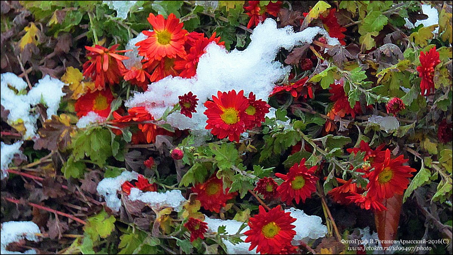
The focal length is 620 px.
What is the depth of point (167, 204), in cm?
63.9
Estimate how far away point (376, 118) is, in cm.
61.8
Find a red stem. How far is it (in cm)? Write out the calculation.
Position in the image: (46, 209)
Edge pixels: (4, 197), (85, 221)
Apparent size = sqrt((85 - 4)**2 + (221 - 197)**2) = 84 px
Physical size ~ 9.3 cm
Distance from the camera = focal length * physical size / apparent size = 620 * 9.3 / 84 = 68.6 cm
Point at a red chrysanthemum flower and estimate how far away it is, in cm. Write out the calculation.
Position in the image: (163, 38)
Edge pixels: (144, 56), (182, 22)
Apparent size = sqrt((182 - 144)**2 + (56 - 22)**2) = 51 px
Physical size ~ 5.1 cm
Distance from the camera = focal length * physical size / apparent size = 620 * 5.1 / 51 = 62.0 cm
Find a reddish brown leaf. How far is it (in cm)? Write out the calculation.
Position in the image: (389, 218)
Edge pixels: (382, 245), (395, 194)
Apparent size = sqrt((395 - 382)**2 + (245 - 194)**2) = 53 px
Physical size ~ 5.5 cm
Distance from the camera = focal length * physical size / apparent size = 620 * 5.5 / 53 = 64.3 cm
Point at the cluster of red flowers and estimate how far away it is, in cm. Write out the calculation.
Position in the image: (378, 179)
Edge pixels: (337, 202), (407, 159)
Apparent size = sqrt((407 - 337)**2 + (202 - 159)**2) = 82 px
Physical size ~ 7.9 cm
Distance from the camera = focal length * physical size / apparent size = 620 * 7.9 / 82 = 59.7 cm
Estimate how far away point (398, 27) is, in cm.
66.9
